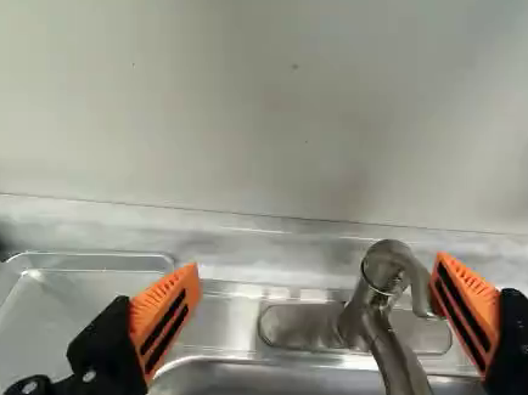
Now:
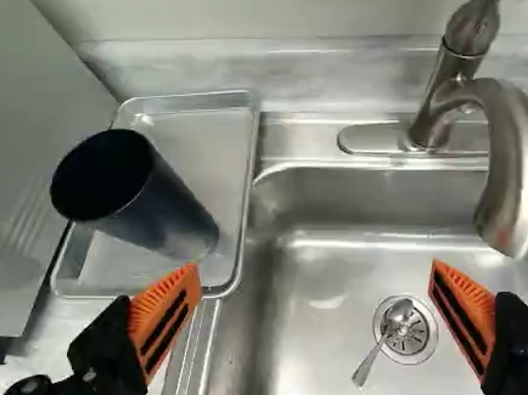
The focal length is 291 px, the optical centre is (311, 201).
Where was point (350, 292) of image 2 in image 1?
out of view
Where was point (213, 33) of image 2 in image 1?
[125, 199]
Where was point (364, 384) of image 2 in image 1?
out of view
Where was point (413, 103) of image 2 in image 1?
[344, 278]
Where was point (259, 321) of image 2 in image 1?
out of view
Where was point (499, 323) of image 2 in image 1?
on the gripper
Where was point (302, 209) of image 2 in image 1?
[214, 391]
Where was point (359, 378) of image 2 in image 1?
out of view
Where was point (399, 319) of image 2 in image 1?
out of view
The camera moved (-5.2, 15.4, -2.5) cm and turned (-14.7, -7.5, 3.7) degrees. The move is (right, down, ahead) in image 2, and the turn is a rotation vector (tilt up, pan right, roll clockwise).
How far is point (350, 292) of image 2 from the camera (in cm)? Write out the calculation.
In image 1: out of view, so can't triangulate
Depth ≈ 55.1 cm
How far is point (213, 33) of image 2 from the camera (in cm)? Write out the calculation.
In image 1: (125, 199)
Lens distortion: small
With the camera's turn undone = (125, 199) rotated by (14.7, 7.5, -3.7) degrees = (168, 136)
Shift in y = 136 - 33 = 103 px
Pixels from centre = 136 - 201 = -65 px
Depth = (focal length · move down - pixels from centre · move ahead) / shift = (291 · 15.4 - (-65) · (-2.5)) / 103 = (4481.4 - 162.5) / 103 = 4318.9 / 103 = 41.9 cm
